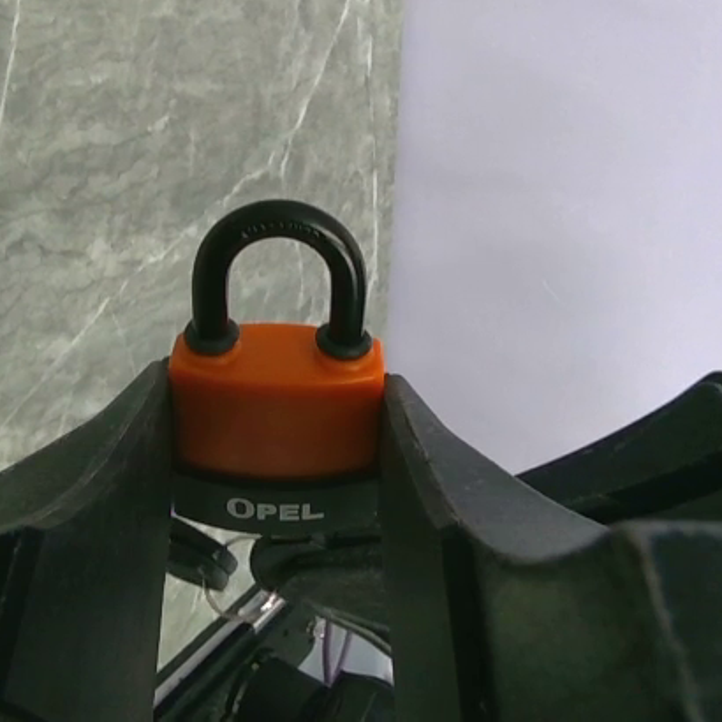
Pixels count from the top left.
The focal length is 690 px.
i need the depth for the shackle
Options: 22.4 cm | 12.2 cm

12.2 cm

How wide is the small orange-red padlock from the gripper's point of view?
Options: 2.3 cm | 4.0 cm

4.0 cm

Say how far the small orange-red padlock near (275,400) is from the shackle near (272,219).
Options: 3.3 cm | 12.5 cm | 6.5 cm

3.3 cm

Give me the longest visible dimension of the small orange-red padlock.
Options: 3.0 cm | 13.7 cm | 6.4 cm

6.4 cm

For this image, determine the depth of the small orange-red padlock.
Options: 12.8 cm | 2.7 cm | 27.6 cm | 5.9 cm

12.8 cm

